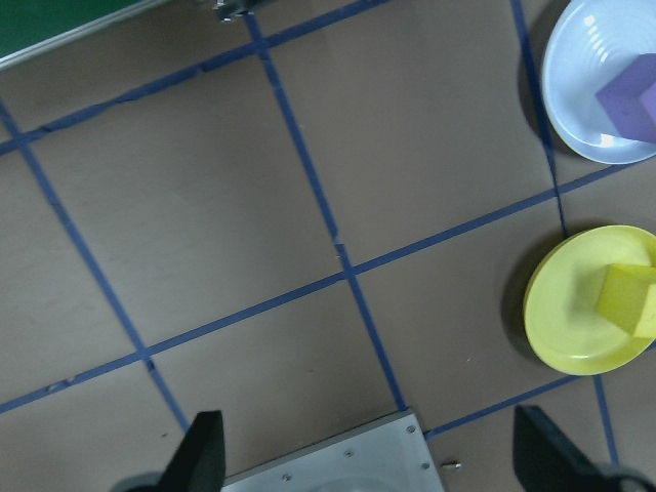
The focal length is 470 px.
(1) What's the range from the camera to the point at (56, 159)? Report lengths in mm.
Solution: Close to 441 millimeters.
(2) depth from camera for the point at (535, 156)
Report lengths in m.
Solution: Looks like 0.494 meters.
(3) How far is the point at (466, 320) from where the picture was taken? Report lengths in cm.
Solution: The point at (466, 320) sits about 54.3 centimeters away.
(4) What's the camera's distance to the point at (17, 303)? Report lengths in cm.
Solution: That's 47.8 centimeters.
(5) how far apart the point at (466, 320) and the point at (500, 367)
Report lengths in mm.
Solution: Around 81 millimeters.
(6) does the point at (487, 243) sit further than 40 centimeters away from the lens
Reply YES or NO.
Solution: YES
